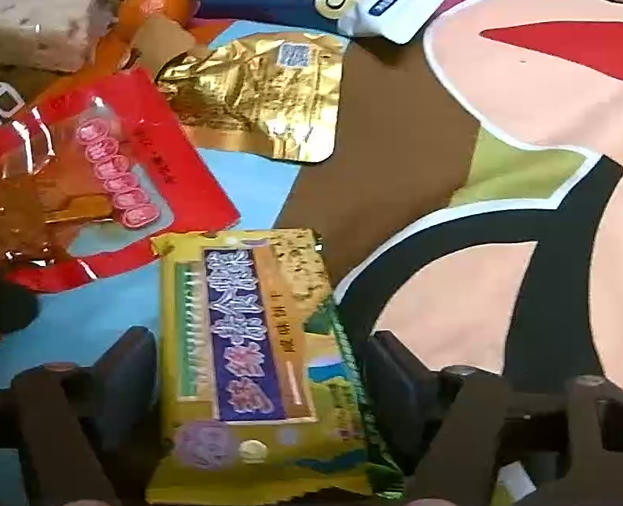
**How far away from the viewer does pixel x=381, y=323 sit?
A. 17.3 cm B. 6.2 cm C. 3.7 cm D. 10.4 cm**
A

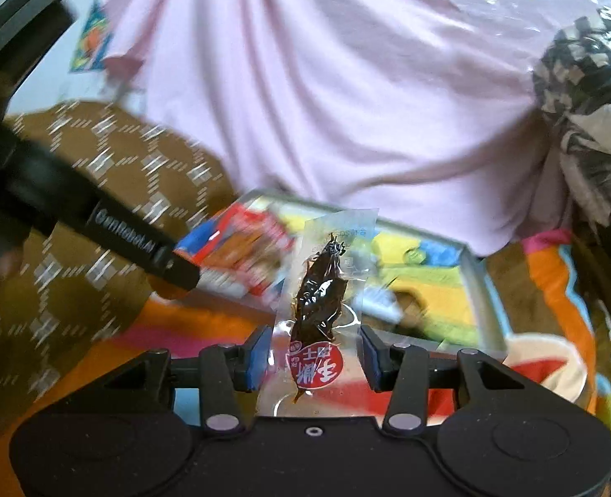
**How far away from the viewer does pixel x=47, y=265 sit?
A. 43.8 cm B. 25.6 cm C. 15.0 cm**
B

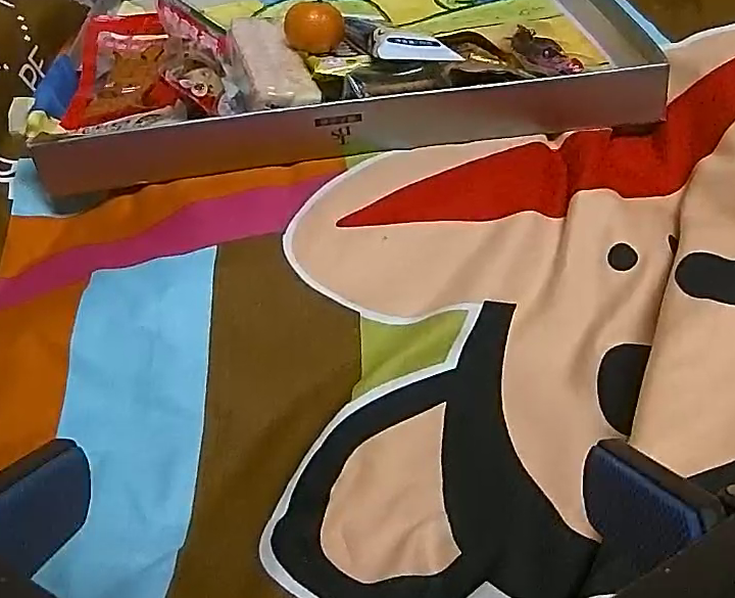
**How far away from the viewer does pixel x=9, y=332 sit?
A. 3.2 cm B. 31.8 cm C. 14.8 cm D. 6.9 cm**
B

